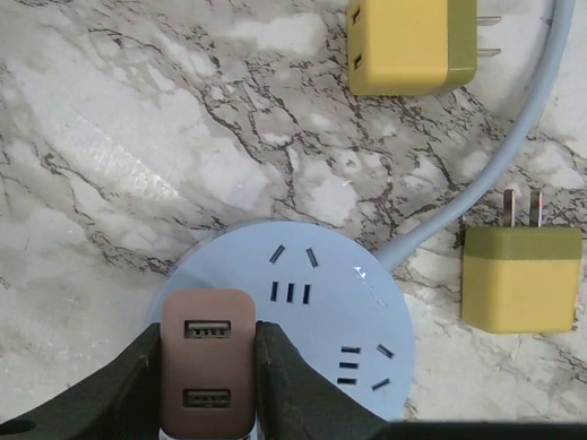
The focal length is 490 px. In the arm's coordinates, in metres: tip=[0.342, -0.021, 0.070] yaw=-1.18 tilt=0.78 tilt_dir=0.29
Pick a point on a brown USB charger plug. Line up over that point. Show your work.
Brown USB charger plug: pixel (208, 317)
Going straight down, the gripper lands at: (211, 333)
Error right in the picture ≈ -0.002 m
Error up in the picture ≈ 0.009 m
Picture right, in the arm's axes = (cos(yaw), sin(yaw)) = (cos(-1.18), sin(-1.18)) = (0.381, -0.925)
Picture up, in the arm's axes = (-sin(yaw), cos(yaw)) = (0.925, 0.381)
Move = error right · picture right + error up · picture up = -0.002 · (0.381, -0.925) + 0.009 · (0.925, 0.381) = (0.008, 0.005) m
New position = tip + move = (0.342, -0.021) + (0.008, 0.005) = (0.350, -0.016) m
Length of the move = √(0.008² + 0.005²) = 0.009 m
Lined up before the move (within 0.02 m)? 0.009 < 0.02, so yes
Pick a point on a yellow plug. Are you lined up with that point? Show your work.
Yellow plug: pixel (521, 260)
Going straight down, the gripper lands at: (211, 333)
Error right in the picture ≈ 0.130 m
Error up in the picture ≈ 0.019 m
Picture right, in the arm's axes = (cos(yaw), sin(yaw)) = (cos(-1.18), sin(-1.18)) = (0.381, -0.925)
Picture up, in the arm's axes = (-sin(yaw), cos(yaw)) = (0.925, 0.381)
Move = error right · picture right + error up · picture up = 0.130 · (0.381, -0.925) + 0.019 · (0.925, 0.381) = (0.067, -0.113) m
New position = tip + move = (0.342, -0.021) + (0.067, -0.113) = (0.409, -0.134) m
Length of the move = √(0.067² + (-0.113)²) = 0.131 m
Lined up (within 0.02 m)? 0.131 ≥ 0.02, so no
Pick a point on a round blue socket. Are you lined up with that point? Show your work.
Round blue socket: pixel (321, 290)
Going straight down, the gripper lands at: (211, 333)
Error right in the picture ≈ 0.046 m
Error up in the picture ≈ 0.008 m
Picture right, in the arm's axes = (cos(yaw), sin(yaw)) = (cos(-1.18), sin(-1.18)) = (0.381, -0.925)
Picture up, in the arm's axes = (-sin(yaw), cos(yaw)) = (0.925, 0.381)
Move = error right · picture right + error up · picture up = 0.046 · (0.381, -0.925) + 0.008 · (0.925, 0.381) = (0.025, -0.040) m
New position = tip + move = (0.342, -0.021) + (0.025, -0.040) = (0.367, -0.061) m
Length of the move = √(0.025² + (-0.040)²) = 0.047 m
Lined up (within 0.02 m)? 0.047 ≥ 0.02, so no
